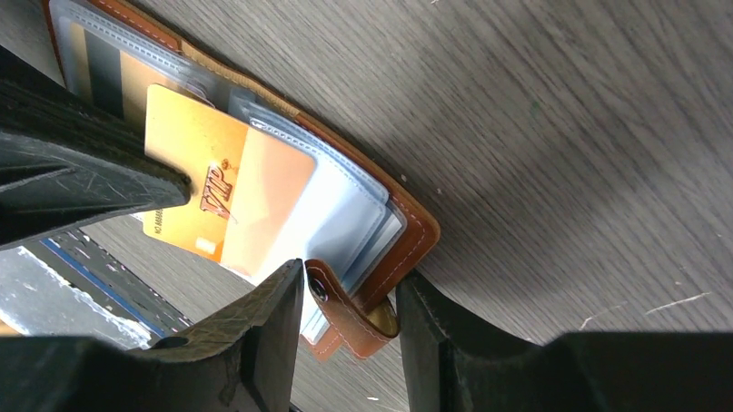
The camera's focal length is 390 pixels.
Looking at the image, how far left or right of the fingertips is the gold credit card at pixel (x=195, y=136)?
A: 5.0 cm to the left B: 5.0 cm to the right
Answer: A
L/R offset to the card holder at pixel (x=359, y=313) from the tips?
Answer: 0.4 cm to the right
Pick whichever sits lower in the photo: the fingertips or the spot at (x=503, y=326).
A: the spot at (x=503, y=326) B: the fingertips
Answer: A
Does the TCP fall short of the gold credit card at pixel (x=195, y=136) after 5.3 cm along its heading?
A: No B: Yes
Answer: A
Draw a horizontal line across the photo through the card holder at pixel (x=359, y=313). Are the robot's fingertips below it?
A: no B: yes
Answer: A
